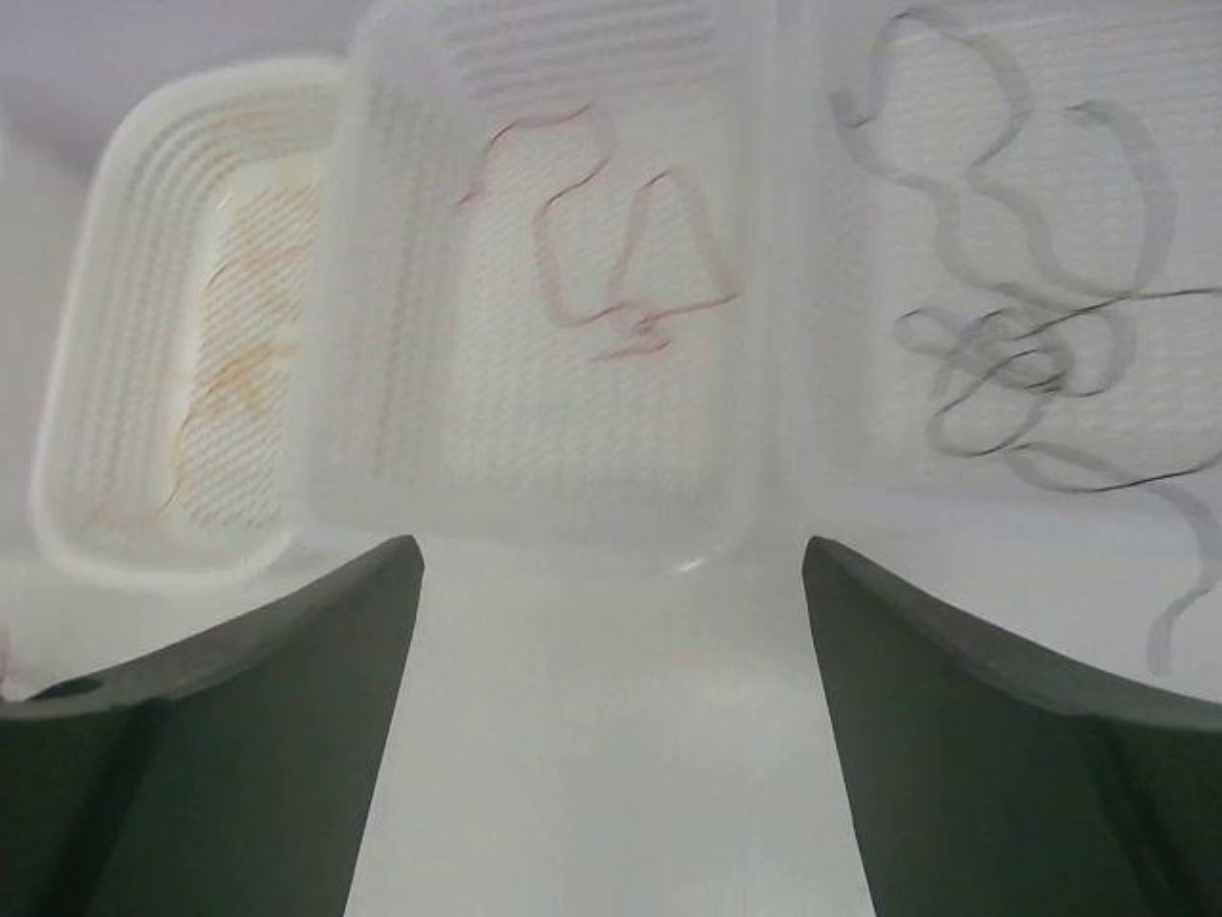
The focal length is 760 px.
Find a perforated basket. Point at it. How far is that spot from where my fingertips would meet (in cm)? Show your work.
Where the fingertips would meet: at (614, 551), depth ≈ 14.9 cm
Perforated basket: at (155, 491), depth ≈ 58.0 cm
Ahead = object depth - fingertip depth = 58.0 - 14.9 = 43.1 cm
Right of the fingertips ≈ -36.1 cm
Down from the fingertips ≈ 0.6 cm
Straight-line distance = sqrt(ahead^2 + right^2 + down^2) = sqrt(43.1^2 + (-36.1)^2 + 0.6^2) = 56.2 cm
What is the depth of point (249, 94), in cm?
54.5
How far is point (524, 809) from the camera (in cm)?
45.7
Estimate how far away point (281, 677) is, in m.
0.089
